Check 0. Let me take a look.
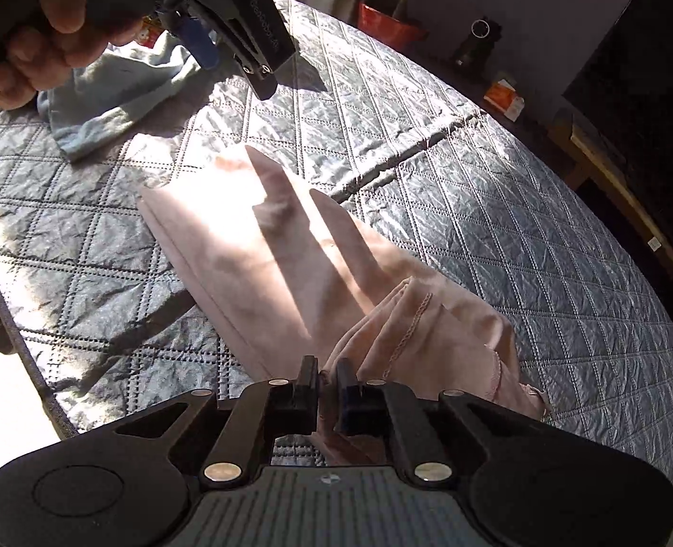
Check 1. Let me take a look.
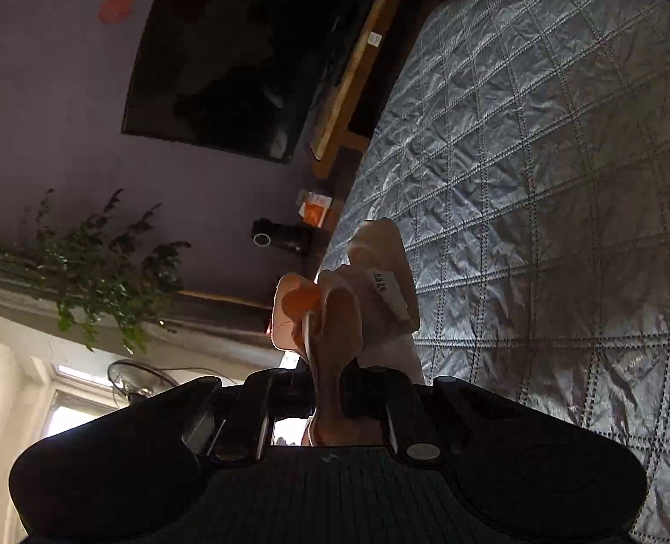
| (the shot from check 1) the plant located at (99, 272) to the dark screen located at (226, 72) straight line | 92.7cm |
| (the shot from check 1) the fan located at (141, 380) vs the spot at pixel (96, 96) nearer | The spot at pixel (96, 96) |
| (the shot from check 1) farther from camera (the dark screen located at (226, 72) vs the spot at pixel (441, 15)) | The dark screen located at (226, 72) |
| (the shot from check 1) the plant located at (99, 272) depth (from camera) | 109.1cm |
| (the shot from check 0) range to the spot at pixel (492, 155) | 44.8cm |
